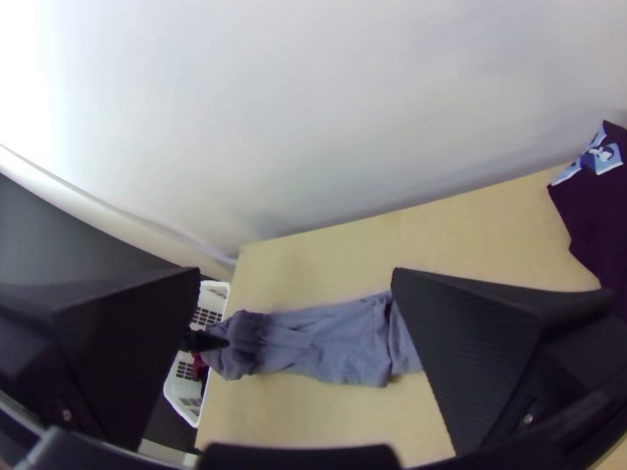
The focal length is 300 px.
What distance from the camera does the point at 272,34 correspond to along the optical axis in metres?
0.341

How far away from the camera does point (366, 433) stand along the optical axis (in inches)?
16.83

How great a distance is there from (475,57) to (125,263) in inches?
74.39

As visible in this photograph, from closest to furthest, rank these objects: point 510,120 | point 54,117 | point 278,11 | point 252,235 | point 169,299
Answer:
1. point 169,299
2. point 278,11
3. point 510,120
4. point 54,117
5. point 252,235

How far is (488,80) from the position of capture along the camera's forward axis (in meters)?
0.338

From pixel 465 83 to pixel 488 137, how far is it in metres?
0.134

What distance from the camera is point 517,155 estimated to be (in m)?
0.458

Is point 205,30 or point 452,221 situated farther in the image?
point 452,221

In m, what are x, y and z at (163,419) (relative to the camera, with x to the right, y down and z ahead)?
(-0.963, 1.272, 1.526)

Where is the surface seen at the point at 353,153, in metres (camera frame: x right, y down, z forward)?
(0.080, -0.158, 0.567)

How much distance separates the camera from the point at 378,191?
67.3 centimetres

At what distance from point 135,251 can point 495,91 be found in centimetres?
188.5

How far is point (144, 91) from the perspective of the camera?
1.532 ft

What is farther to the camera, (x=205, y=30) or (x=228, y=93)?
(x=228, y=93)

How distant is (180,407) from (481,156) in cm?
126.3

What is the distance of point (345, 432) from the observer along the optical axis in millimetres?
457

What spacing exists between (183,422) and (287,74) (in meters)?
2.135

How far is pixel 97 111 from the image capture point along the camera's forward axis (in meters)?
0.526

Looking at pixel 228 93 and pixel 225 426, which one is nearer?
pixel 228 93

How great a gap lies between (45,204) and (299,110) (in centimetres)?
172.9

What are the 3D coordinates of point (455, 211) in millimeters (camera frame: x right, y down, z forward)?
(244, -34, 474)

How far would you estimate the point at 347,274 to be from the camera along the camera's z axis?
61.4cm

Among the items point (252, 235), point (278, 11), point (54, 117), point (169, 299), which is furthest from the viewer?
point (252, 235)
